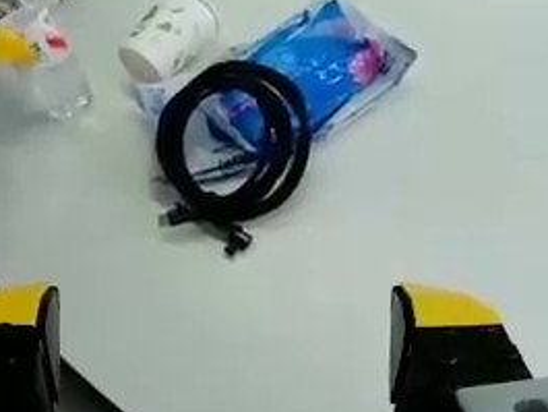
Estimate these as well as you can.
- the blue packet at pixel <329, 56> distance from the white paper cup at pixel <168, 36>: 14.4 centimeters
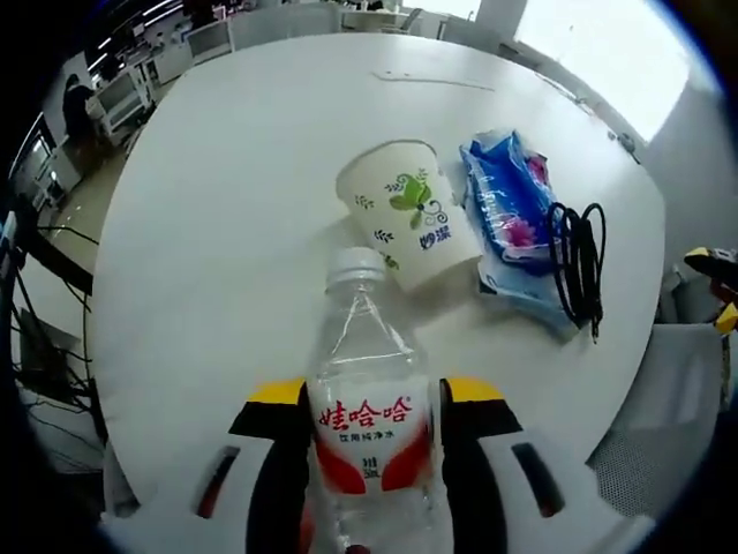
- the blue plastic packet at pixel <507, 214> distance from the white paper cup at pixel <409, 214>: 11.0 centimeters
